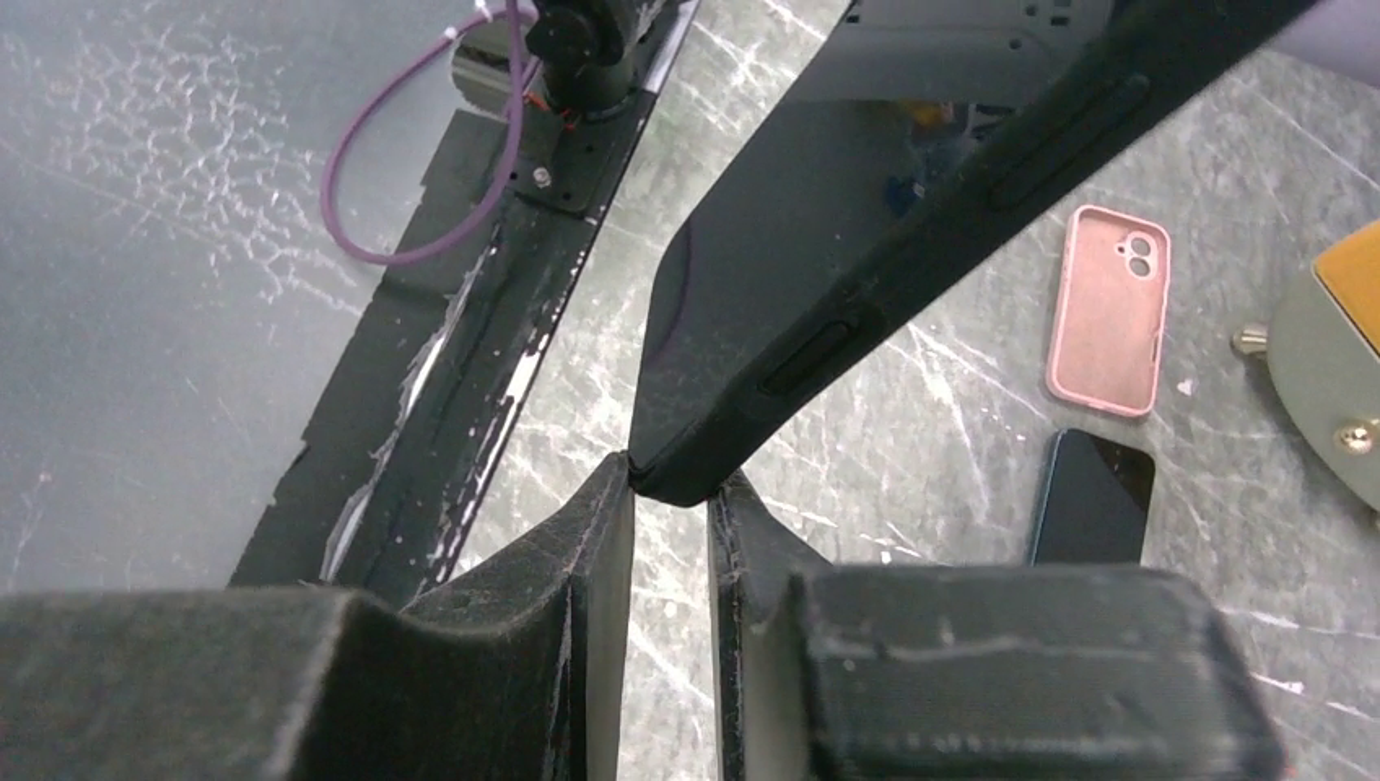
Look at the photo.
**Question:** Determine the physical width of the pink phone case. Report lengths in cm. Format: JSON
**Answer:** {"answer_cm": 8.2}

